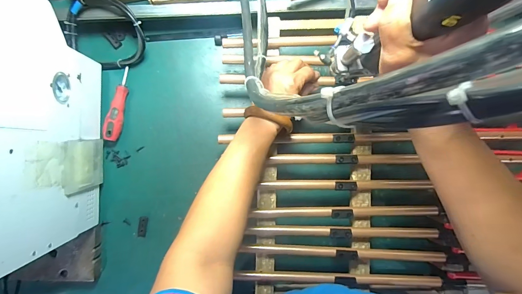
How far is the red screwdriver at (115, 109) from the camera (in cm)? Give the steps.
Opposite edges: (126, 67), (109, 142)
Real size parallel to the image plane ≈ 14.3 cm
Size in the image = sqrt((126 - 109)^2 + (142 - 67)^2) = 77 px
Focal length ≈ 290 px
Depth = focal length * real size / size in the image = 290 * 14.3 / 77 = 53.9 cm
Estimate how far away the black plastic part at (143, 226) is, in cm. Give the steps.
Opposite edges: (144, 216), (140, 237)
Real size parallel to the image plane ≈ 4.2 cm
Size in the image = sqrt((144 - 140)^2 + (237 - 216)^2) = 21 px
Depth = focal length * real size / size in the image = 290 * 4.2 / 21 = 58.0 cm
